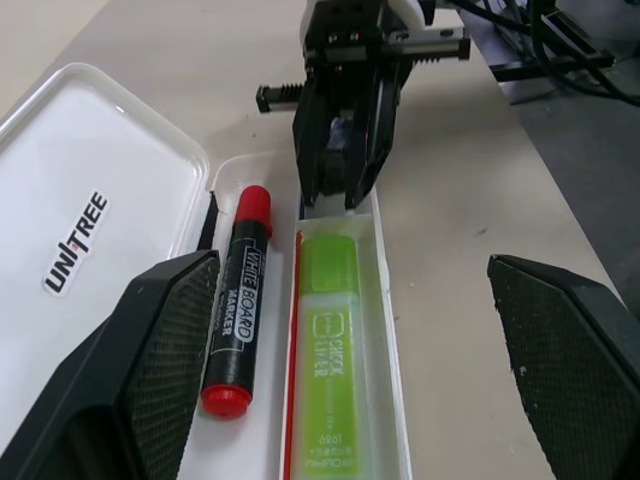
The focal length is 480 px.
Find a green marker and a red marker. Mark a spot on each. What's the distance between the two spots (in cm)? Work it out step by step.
Green marker: at (332, 458), depth ≈ 15.9 cm
Red marker: at (229, 379), depth ≈ 17.6 cm
Gap across the image ≈ 4.4 cm
Depth gap = 17.6 − 15.9 = 1.7 cm
Total distance = √(gap across the image² + depth gap²) = √(4.4² + 1.7²) = 4.7 cm
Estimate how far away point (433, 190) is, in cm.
25.5
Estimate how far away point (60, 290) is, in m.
0.17
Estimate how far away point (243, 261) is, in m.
0.22
